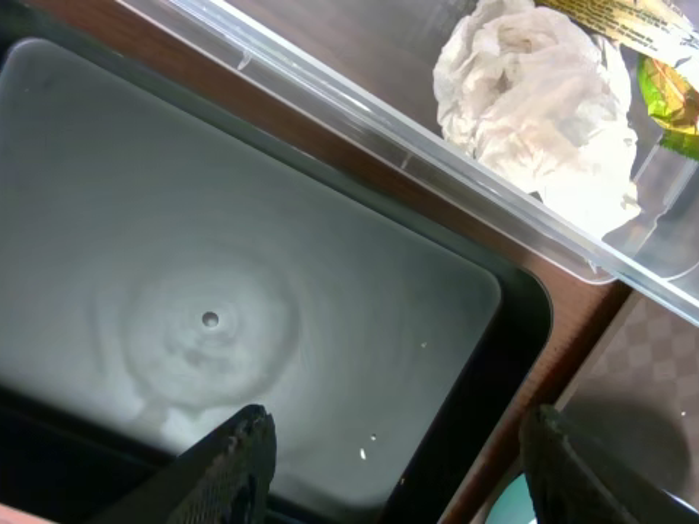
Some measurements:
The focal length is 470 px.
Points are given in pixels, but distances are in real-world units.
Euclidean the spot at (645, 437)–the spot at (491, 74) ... 213 millimetres
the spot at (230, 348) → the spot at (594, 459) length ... 197 millimetres
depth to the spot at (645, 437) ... 245 millimetres
